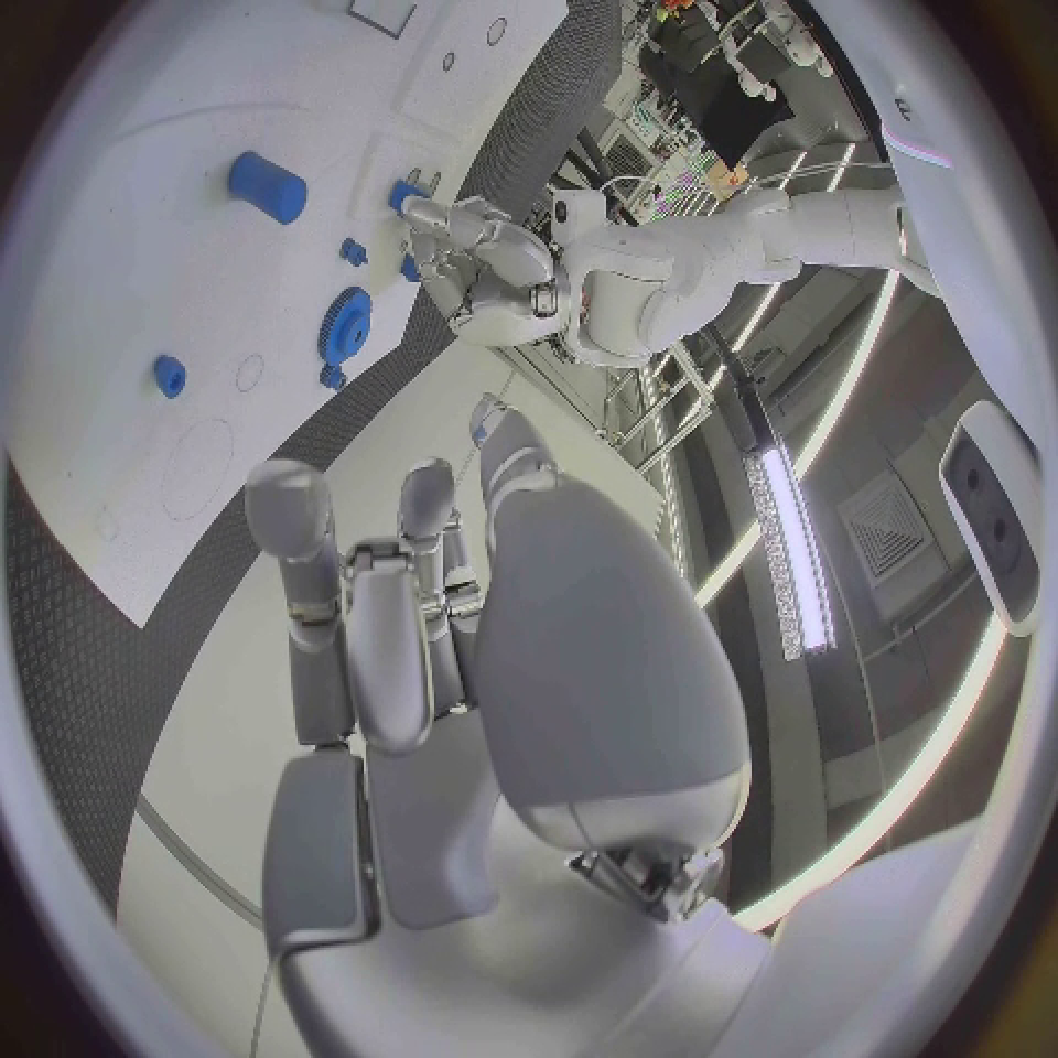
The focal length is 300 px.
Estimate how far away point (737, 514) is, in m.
2.173
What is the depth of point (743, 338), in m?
2.166
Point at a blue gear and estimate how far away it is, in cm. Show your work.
Pixel: (347, 325)
Opposite edges: (328, 361), (364, 290)
Size in the image = √((364 − 328)² + (361 − 290)²) = 80 px
Real size ≈ 6.0 cm
Depth = focal length × real size ÷ size in the image = 300 × 6.0 ÷ 80 = 22.5 cm
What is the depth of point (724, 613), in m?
2.181
